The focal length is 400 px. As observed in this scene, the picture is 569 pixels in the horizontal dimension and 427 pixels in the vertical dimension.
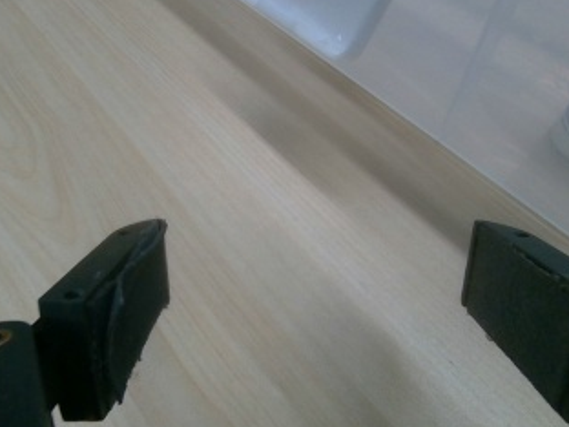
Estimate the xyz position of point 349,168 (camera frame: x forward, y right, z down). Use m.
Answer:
(0.177, 0.029, -0.020)

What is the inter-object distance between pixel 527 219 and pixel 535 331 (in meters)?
0.102

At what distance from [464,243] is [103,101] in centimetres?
18.4

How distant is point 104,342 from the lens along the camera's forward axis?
0.067 metres

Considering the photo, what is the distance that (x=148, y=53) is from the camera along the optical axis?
215 mm

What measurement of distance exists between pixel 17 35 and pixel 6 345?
0.781ft

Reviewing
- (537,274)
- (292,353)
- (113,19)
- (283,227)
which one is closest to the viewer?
(537,274)

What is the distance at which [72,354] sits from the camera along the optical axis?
0.065 m

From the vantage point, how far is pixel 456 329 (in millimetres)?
145

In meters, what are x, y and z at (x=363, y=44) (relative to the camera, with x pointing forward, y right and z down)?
(0.139, 0.028, -0.059)

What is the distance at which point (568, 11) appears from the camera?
0.701ft

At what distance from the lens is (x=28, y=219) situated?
0.173 metres

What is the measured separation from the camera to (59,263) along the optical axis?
16.3 centimetres

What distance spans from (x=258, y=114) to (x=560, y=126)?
0.136 meters

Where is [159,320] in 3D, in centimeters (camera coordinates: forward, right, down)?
(15.0, -4.8, 4.1)

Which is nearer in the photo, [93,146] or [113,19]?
[93,146]

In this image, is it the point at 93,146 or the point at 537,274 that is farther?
the point at 93,146

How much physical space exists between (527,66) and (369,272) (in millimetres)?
138

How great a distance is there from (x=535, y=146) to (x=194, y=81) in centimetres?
16.6

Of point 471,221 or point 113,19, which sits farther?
point 113,19

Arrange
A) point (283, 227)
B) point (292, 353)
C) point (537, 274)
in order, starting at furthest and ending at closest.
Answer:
1. point (283, 227)
2. point (292, 353)
3. point (537, 274)

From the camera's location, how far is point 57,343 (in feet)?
0.211

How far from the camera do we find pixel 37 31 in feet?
0.750
